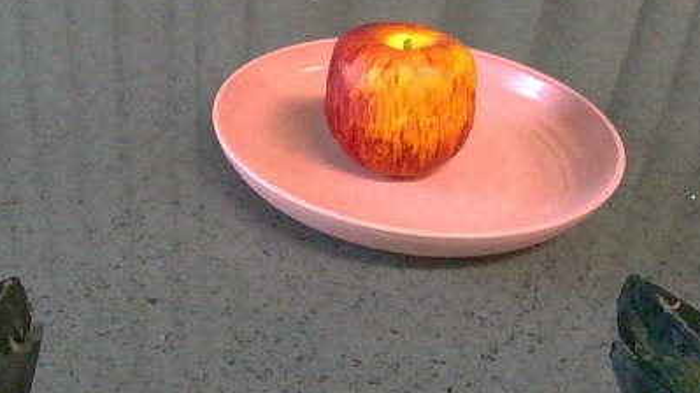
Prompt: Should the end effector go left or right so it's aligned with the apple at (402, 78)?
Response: Easy: right.

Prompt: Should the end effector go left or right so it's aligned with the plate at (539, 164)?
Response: Easy: right.

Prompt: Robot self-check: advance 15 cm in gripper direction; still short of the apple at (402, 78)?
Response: yes

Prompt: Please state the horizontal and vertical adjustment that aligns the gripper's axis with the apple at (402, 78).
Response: In the end effector's frame, pointing the fingers straight at the apple at (402, 78) calls for a shift of 5.7 cm right and 5.7 cm down.

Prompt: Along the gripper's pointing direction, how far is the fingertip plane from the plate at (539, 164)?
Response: Around 21.5 cm forward.

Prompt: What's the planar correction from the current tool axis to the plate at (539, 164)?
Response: Move the gripper 13.5 cm right and 11.3 cm down.

